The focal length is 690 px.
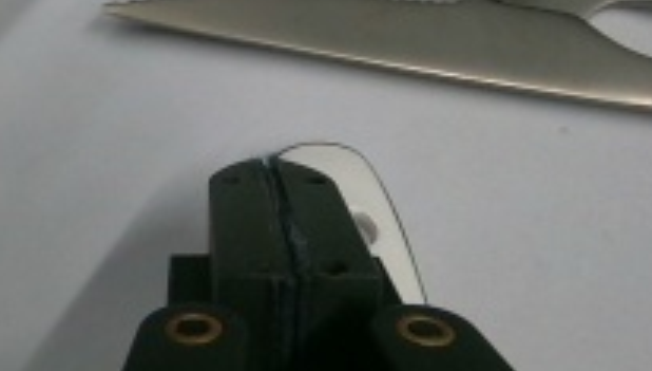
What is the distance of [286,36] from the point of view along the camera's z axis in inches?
5.18

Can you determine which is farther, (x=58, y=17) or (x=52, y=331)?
(x=58, y=17)

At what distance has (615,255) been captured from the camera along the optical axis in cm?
13.9

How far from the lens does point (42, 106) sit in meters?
0.115

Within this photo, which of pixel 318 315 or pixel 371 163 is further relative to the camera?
pixel 371 163

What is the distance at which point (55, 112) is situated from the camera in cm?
11.5

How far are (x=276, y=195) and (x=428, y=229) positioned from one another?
4.5 centimetres

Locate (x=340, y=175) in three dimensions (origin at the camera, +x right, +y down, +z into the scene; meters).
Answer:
(0.002, -0.002, 0.120)

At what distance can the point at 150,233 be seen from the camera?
4.42 inches

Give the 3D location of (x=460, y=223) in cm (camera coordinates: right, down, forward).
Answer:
(2.4, 0.7, 13.1)

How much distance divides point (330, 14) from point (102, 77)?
46mm

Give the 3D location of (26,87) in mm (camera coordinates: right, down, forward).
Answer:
(-53, -18, 115)

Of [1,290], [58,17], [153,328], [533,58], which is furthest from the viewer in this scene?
[533,58]

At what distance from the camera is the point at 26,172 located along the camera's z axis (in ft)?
0.359

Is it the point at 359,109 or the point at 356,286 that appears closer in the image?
the point at 356,286

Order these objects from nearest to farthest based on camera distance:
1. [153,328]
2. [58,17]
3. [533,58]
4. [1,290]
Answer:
1. [153,328]
2. [1,290]
3. [58,17]
4. [533,58]

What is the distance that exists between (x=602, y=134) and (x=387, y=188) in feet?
0.162

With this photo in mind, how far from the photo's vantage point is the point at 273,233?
0.083 metres

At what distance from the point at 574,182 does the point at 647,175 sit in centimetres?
1.7

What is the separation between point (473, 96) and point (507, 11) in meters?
0.021

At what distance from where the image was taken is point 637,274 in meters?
0.139

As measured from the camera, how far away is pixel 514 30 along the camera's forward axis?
0.149 meters
